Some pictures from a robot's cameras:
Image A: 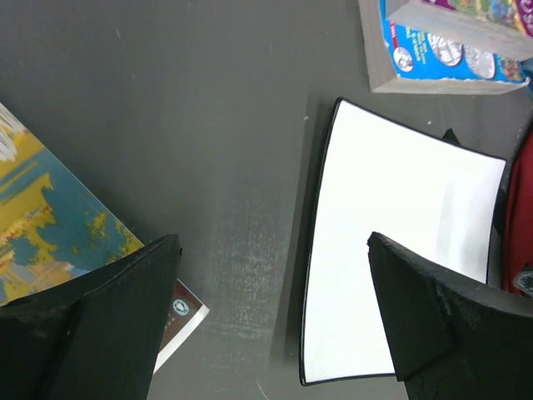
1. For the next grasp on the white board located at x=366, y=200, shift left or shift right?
right
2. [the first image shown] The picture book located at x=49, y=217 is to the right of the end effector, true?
no
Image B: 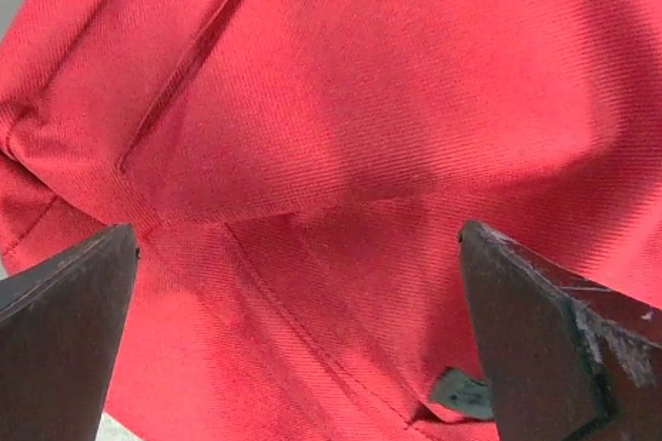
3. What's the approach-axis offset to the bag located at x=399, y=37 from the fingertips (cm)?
7
